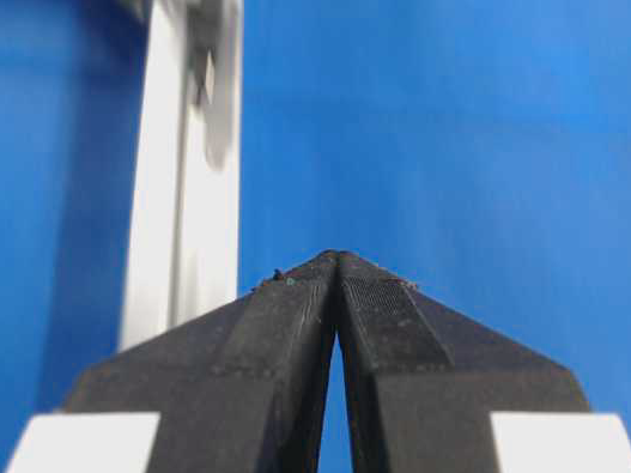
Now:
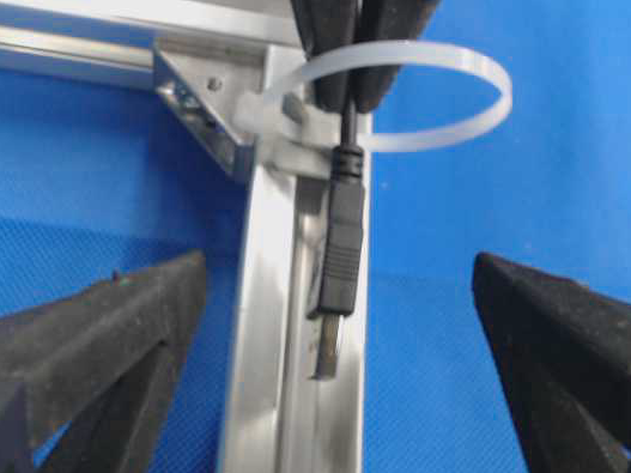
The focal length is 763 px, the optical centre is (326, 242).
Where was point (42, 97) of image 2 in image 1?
out of view
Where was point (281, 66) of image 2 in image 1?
out of view
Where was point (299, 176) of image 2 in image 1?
[187, 7]
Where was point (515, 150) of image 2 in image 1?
[363, 13]
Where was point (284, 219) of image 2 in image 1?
[176, 32]
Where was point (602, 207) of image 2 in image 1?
[431, 52]
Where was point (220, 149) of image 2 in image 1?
[131, 2]
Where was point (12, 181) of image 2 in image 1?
out of view
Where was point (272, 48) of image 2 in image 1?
out of view
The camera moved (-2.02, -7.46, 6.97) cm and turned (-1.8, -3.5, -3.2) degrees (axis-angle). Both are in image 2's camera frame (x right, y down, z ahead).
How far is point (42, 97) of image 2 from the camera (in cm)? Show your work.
Match in image 1: out of view, so can't triangulate
Estimated depth ≈ 22.2 cm
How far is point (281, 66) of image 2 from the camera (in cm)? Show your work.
Match in image 1: out of view, so can't triangulate
Estimated depth ≈ 20.3 cm
